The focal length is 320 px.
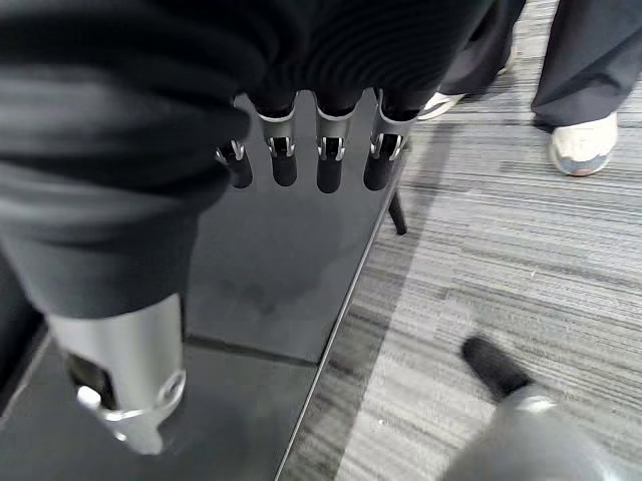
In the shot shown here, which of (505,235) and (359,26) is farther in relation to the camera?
(505,235)

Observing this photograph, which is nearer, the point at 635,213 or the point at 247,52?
the point at 247,52

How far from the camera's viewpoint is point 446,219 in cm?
68.3

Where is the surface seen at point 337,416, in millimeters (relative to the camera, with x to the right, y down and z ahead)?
(63, 312, 614)

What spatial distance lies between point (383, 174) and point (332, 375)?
22.39 inches

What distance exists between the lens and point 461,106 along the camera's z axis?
792mm

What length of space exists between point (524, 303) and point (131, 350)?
25.78 inches

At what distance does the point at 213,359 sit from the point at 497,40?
0.758 m

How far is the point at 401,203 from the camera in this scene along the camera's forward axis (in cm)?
74.7

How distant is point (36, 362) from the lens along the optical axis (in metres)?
0.167

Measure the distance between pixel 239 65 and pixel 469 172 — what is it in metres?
0.764

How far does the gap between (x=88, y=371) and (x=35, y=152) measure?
0.043m

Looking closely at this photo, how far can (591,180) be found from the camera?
592 millimetres

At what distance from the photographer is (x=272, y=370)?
0.340 meters

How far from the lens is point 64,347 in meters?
0.065

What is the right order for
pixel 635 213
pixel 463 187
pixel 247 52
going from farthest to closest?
pixel 463 187 > pixel 635 213 > pixel 247 52

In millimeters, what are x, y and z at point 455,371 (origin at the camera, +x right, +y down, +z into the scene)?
(268, 204, 561)

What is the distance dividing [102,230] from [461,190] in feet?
2.494

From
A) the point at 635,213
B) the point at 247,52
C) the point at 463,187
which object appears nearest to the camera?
the point at 247,52

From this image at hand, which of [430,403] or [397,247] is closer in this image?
[430,403]

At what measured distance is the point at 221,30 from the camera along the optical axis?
5.3 centimetres

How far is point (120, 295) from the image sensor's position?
0.061 metres

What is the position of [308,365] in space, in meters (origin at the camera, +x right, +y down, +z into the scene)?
(0.004, 0.140, 0.403)
